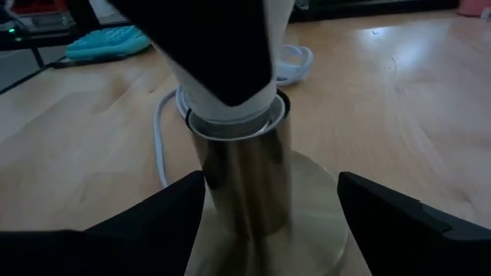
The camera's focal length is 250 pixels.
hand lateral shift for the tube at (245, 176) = Left by 1.1 centimetres.
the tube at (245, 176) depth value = 9.3 centimetres.
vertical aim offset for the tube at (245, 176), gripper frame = Up by 1.0 centimetres.
